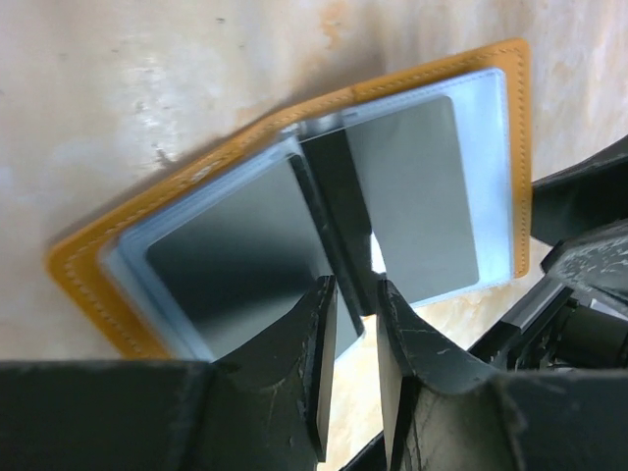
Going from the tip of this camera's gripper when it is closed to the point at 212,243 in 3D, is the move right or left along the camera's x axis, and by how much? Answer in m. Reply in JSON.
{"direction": "left", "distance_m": 0.042}

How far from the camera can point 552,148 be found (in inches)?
11.56

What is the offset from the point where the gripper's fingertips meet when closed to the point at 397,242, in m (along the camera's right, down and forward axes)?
(0.017, -0.017, 0.007)

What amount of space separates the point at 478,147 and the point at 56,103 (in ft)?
0.399

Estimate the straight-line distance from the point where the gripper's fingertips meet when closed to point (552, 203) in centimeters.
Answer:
9.5

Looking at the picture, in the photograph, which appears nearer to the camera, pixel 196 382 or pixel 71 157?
pixel 196 382

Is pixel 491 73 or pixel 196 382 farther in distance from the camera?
pixel 491 73

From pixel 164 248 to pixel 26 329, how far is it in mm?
36

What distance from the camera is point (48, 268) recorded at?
105 mm

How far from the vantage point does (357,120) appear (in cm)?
13.3

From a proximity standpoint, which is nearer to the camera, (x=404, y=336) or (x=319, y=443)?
(x=404, y=336)

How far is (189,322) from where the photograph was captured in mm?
125

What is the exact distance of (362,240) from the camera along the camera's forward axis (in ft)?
0.503

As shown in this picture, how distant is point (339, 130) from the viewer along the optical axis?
0.133 meters

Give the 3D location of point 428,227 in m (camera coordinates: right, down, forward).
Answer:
(0.043, -0.003, 0.155)

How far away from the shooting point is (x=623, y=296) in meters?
0.149

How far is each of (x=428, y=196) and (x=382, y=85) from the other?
0.042 meters

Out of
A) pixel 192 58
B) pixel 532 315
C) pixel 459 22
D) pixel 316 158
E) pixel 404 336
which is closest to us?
pixel 404 336

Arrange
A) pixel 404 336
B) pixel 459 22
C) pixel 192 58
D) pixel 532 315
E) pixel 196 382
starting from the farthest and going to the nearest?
pixel 532 315
pixel 459 22
pixel 192 58
pixel 404 336
pixel 196 382

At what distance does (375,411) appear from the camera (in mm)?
227

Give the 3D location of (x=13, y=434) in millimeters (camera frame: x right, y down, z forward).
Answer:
(-22, 14, 33)

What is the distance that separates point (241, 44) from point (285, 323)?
7.9cm

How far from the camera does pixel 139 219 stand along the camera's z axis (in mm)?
112

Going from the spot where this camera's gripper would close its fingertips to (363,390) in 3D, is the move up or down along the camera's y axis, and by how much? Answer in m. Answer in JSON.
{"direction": "down", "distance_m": 0.059}

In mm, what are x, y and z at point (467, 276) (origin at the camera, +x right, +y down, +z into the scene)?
(63, 17, 169)

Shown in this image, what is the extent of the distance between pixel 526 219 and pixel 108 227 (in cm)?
14.5

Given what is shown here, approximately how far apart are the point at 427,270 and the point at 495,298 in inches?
6.36
